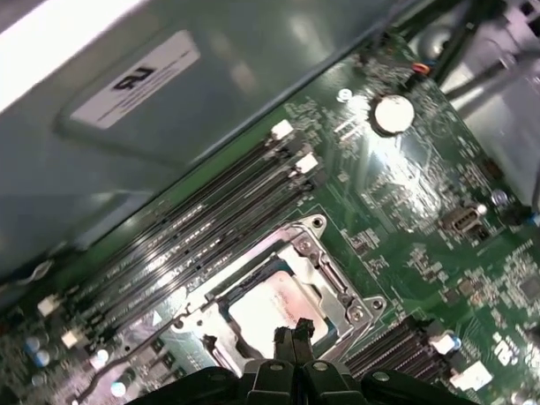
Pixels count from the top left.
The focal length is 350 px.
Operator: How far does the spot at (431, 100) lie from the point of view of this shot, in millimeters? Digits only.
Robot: 190
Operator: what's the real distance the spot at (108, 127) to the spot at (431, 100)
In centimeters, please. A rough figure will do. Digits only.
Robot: 17
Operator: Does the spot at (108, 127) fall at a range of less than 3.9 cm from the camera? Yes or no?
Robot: no
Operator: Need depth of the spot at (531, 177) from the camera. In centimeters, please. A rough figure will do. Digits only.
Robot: 20
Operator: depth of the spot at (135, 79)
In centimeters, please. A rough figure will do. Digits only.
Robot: 8
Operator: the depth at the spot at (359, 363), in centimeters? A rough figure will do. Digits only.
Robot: 19
